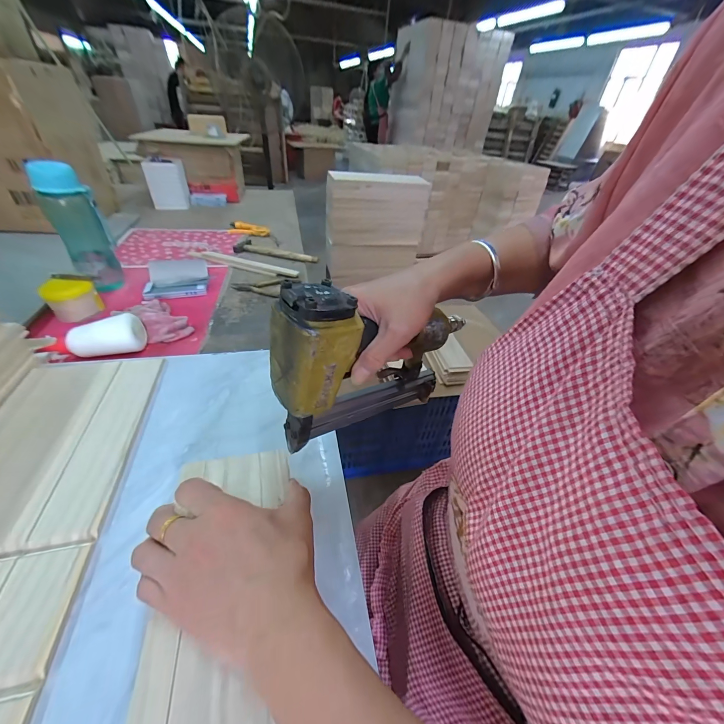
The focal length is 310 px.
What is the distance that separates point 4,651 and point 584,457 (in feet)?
1.377

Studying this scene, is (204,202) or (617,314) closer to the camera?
(617,314)

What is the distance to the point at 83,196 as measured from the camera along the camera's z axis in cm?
59.2

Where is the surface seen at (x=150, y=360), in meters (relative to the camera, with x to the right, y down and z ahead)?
(-0.339, -0.003, 0.499)

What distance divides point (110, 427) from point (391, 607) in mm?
411

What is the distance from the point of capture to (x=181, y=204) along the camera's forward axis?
1.187 m

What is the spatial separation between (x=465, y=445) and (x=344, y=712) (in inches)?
5.94

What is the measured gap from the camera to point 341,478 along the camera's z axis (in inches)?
15.12

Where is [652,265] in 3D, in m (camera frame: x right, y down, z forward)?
(0.131, -0.043, 0.140)

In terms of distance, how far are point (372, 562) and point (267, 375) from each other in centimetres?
30.4

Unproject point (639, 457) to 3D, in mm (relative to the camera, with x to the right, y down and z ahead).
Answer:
(95, 33, 107)

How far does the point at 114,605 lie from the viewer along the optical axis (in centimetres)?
26.7

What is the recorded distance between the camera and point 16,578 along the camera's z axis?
0.271 m

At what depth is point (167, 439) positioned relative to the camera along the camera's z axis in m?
0.397

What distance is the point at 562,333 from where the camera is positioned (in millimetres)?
168

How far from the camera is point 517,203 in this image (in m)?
2.176

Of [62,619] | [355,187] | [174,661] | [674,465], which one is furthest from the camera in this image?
[355,187]

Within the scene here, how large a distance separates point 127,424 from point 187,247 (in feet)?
2.207

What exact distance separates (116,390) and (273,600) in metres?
0.407

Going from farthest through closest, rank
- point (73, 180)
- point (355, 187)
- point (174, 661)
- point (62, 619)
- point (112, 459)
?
point (355, 187)
point (73, 180)
point (112, 459)
point (62, 619)
point (174, 661)

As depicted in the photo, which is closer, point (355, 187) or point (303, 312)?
point (303, 312)

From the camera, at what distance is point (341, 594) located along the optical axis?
11.39 inches

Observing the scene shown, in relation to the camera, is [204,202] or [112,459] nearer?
[112,459]
